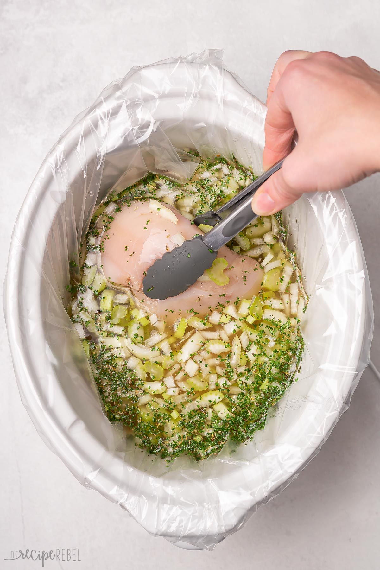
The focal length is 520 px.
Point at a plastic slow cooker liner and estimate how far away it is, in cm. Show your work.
Location: (56, 345)
Endpoints: (142, 68), (213, 543)
Apparent span = √((213 − 142)² + (543 − 68)²) = 480 px
Physical span ≈ 32.8 cm
Distance from the camera = focal length × physical span / apparent span = 520 × 32.8 / 480 = 35.5 cm
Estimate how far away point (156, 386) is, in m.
0.399
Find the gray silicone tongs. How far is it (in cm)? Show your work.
Location: (203, 246)
Endpoints: (147, 296), (283, 159)
Apparent span = √((283 − 147)² + (296 − 159)²) = 193 px
Physical span ≈ 14.1 cm
Distance from the camera = focal length × physical span / apparent span = 520 × 14.1 / 193 = 38.0 cm
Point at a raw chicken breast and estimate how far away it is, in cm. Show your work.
Location: (151, 244)
Endpoints: (107, 233), (249, 297)
Apparent span = √((249 − 107)² + (297 − 233)²) = 156 px
Physical span ≈ 12.2 cm
Distance from the camera = focal length × physical span / apparent span = 520 × 12.2 / 156 = 40.7 cm
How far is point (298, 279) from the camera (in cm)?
40.5
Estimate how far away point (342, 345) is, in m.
0.341
